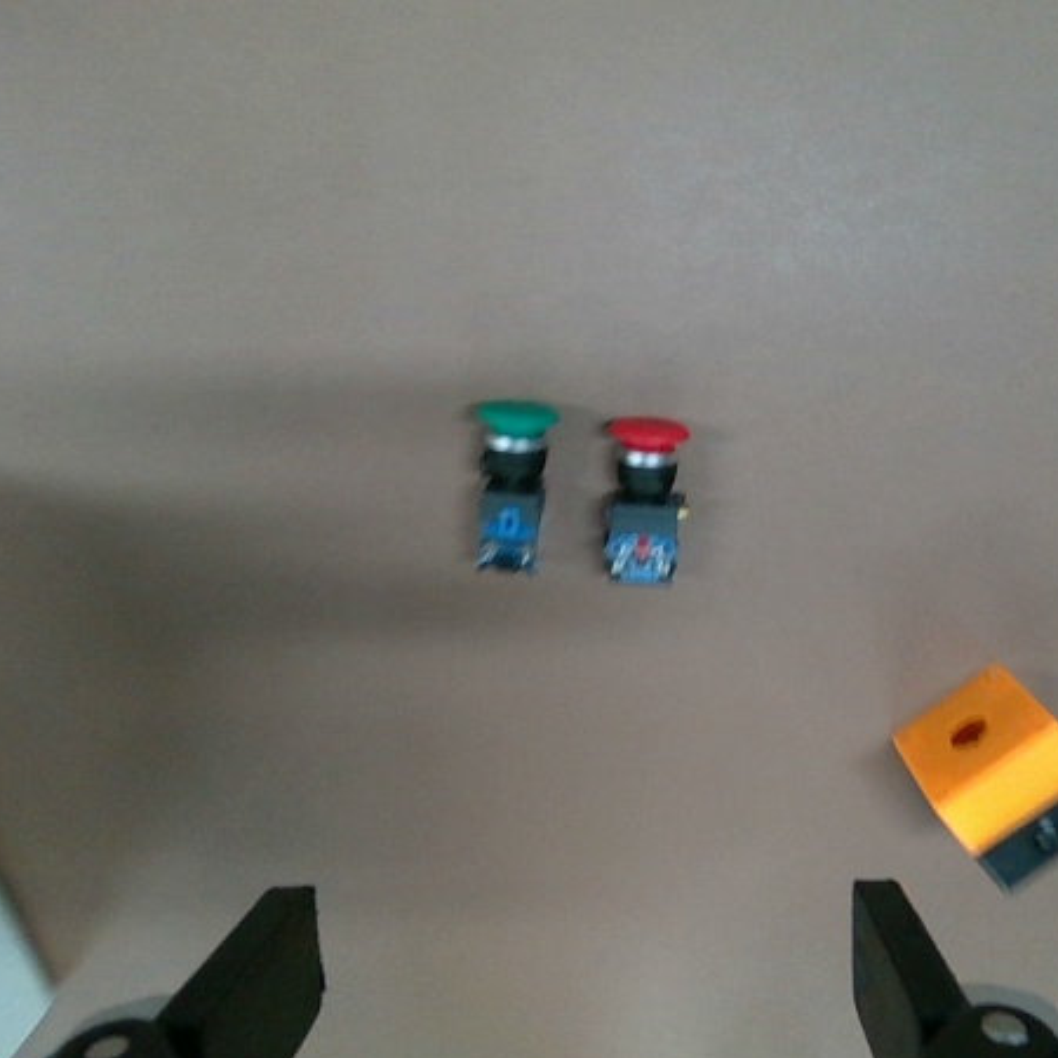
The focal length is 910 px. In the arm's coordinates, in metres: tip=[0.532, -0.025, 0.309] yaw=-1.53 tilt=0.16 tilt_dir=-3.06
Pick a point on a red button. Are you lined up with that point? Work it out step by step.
Red button: pixel (645, 499)
Spot straight below the gripper: (612, 528)
Gap right in the image ≈ 0.017 m
Gap up in the image ≈ 0.013 m
Image right, in the arm's axes = (cos(yaw), sin(yaw)) = (cos(-1.53), sin(-1.53)) = (0.041, -0.999)
Image up, in the arm's axes = (-sin(yaw), cos(yaw)) = (0.999, 0.041)
Move = gap right × image right + gap up × image up = 0.017 × (0.041, -0.999) + 0.013 × (0.999, 0.041) = (0.014, -0.016) m
Goal = tip + move = (0.532, -0.025) + (0.014, -0.016) = (0.546, -0.041) m
Length of the move = √(0.014² + (-0.016)²) = 0.021 m
Lined up (within 0.02 m)? 0.021 ≥ 0.02, so no
